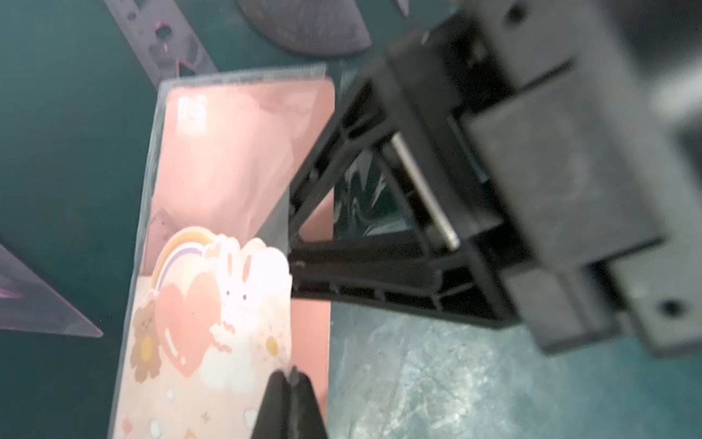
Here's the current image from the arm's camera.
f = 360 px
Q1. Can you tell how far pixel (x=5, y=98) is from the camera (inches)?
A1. 5.4 inches.

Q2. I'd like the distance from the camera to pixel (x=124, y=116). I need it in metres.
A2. 0.147 metres.

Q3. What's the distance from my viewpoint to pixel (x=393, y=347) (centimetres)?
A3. 15.6 centimetres.

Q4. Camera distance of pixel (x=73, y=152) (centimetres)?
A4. 14.0 centimetres.

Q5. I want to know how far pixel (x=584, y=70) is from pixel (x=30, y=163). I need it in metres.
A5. 0.191 metres.

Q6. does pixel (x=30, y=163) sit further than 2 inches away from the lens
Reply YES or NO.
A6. YES.

